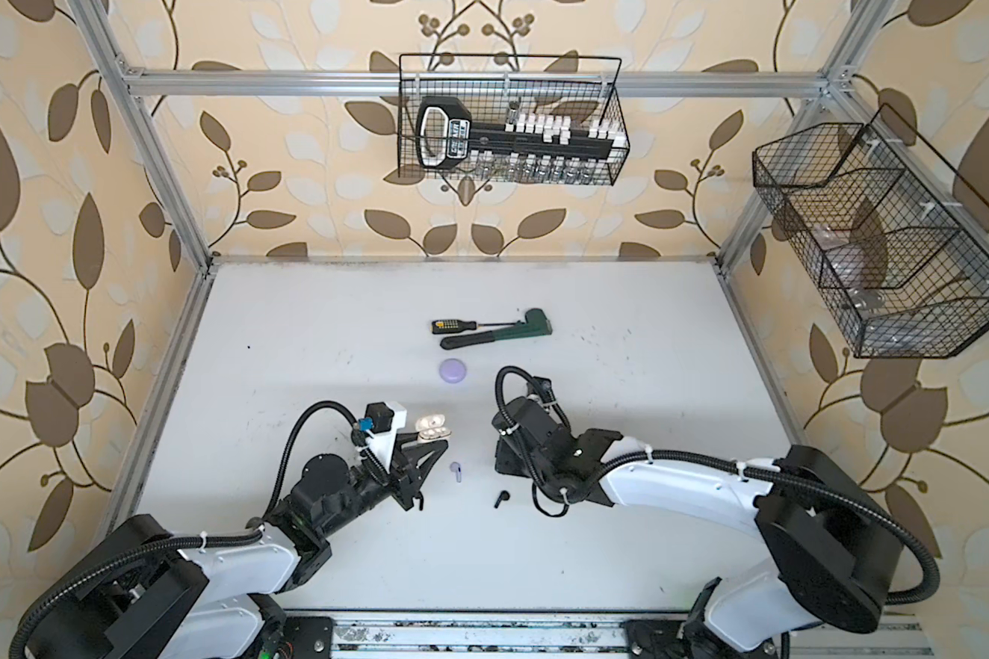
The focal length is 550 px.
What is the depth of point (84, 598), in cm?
44.1
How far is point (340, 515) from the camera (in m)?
0.680
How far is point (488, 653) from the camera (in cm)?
76.2
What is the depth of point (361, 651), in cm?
76.3
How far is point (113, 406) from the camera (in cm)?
94.9
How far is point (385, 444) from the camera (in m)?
0.711
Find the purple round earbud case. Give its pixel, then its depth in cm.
(453, 370), 104.0 cm
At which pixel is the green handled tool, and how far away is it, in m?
(462, 333), 1.091 m
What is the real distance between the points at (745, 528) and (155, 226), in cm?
108.7
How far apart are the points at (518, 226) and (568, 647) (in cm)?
78.5
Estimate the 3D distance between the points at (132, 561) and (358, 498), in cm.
30.8
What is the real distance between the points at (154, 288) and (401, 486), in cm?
69.3
